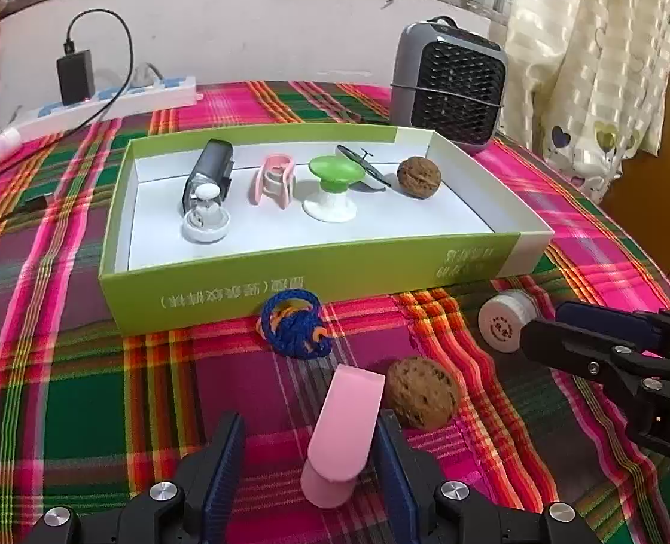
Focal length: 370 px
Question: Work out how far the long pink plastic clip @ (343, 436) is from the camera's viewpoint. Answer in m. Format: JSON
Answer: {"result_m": 0.101}

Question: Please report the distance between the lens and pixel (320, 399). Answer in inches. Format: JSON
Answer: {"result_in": 5.3}

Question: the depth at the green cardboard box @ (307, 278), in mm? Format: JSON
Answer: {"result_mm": 153}

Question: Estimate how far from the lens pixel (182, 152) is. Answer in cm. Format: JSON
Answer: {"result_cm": 23.2}

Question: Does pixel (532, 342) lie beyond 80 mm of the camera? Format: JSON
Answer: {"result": true}

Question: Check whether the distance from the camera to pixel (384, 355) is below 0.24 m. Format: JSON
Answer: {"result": true}

